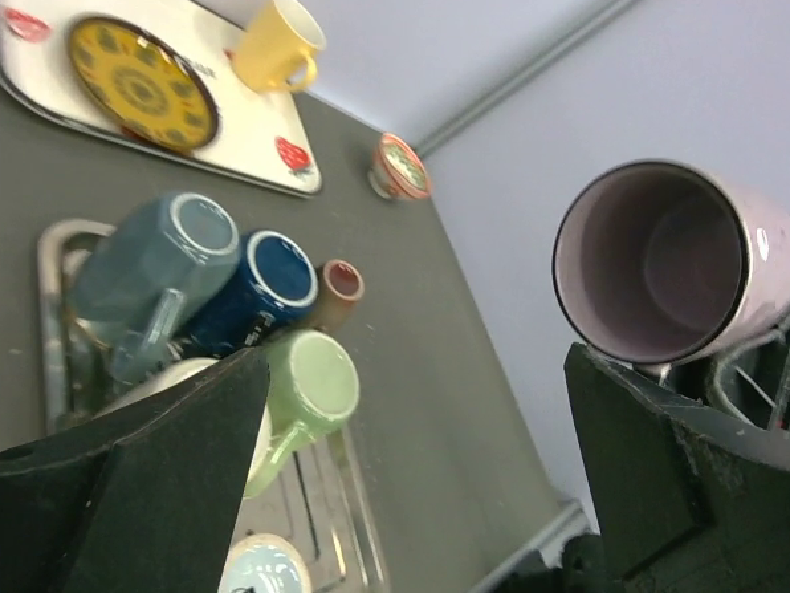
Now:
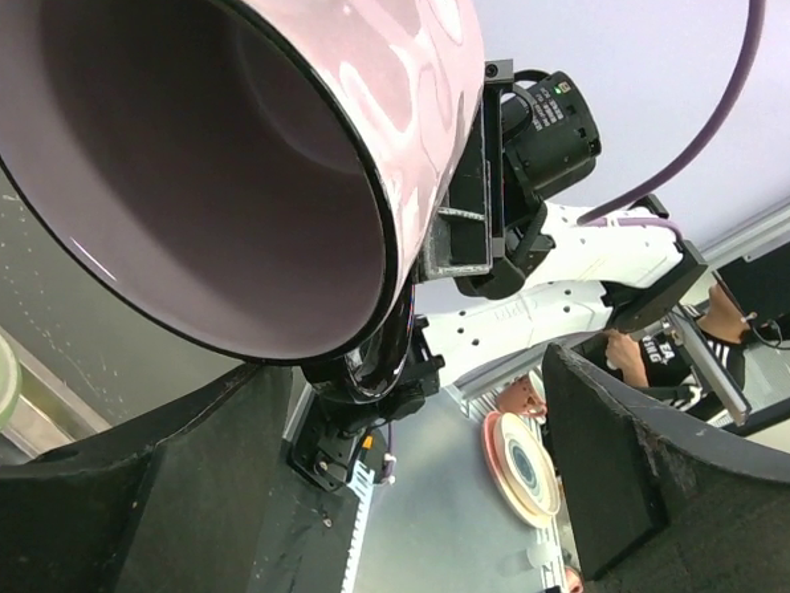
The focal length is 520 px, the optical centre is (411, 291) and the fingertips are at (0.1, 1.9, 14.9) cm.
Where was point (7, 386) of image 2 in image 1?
[352, 399]
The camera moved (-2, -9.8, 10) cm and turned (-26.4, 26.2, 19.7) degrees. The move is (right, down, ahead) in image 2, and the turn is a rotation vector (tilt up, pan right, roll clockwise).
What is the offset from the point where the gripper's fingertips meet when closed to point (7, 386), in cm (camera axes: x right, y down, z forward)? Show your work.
In image 1: (352, 399)
Lens distortion: small
With the camera's turn undone = (352, 399) rotated by (26.4, -26.2, -19.7) degrees = (83, 217)
Parallax in y = 217 - 386 = -169 px
Pixels from centre = 217 - 291 = -74 px
Depth = (focal length * move down - pixels from centre * move ahead) / parallax = (520 * (-9.8) - (-74) * 10) / (-169) = (-5096 - (-740)) / (-169) = -4356 / (-169) = 25.8 cm
Right of the camera: about -20.4 cm
Down from the camera: about 4.8 cm
From the fingertips = (right, down, depth) - fingertips = (-20.4, 4.8, 25.8) - (0.1, 1.9, 14.9) = (-20.5, 2.9, 10.9) cm
Would the fingertips close on that exact spot? no
